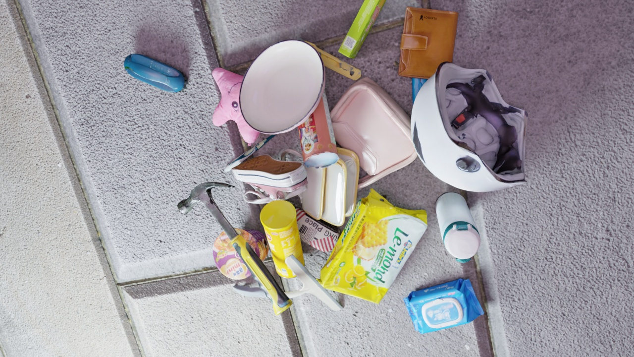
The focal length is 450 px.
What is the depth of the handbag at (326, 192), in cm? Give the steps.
Edge pixels: (337, 147), (337, 226)
Real size across the line of sight: about 16.8 cm
Apparent size = 226 - 147 = 79 px
Distance = focal length * real size / apparent size = 450 * 16.8 / 79 = 95.7 cm
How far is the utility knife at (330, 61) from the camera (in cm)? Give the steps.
Edge pixels: (305, 42), (361, 73)
Real size across the line of sight: about 13.3 cm
Apparent size = sqrt((361 - 305)^2 + (73 - 42)^2) = 64 px
Distance = focal length * real size / apparent size = 450 * 13.3 / 64 = 93.5 cm
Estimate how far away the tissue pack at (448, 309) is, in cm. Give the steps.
Edge pixels: (410, 315), (476, 297)
Real size across the line of sight: about 15.3 cm
Apparent size = sqrt((476 - 410)^2 + (315 - 297)^2) = 68 px
Distance = focal length * real size / apparent size = 450 * 15.3 / 68 = 101.2 cm
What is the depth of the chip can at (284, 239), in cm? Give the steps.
Edge pixels: (275, 200), (288, 278)
Real size across the line of sight: about 16.8 cm
Apparent size = sqrt((288 - 275)^2 + (278 - 200)^2) = 79 px
Distance = focal length * real size / apparent size = 450 * 16.8 / 79 = 95.7 cm
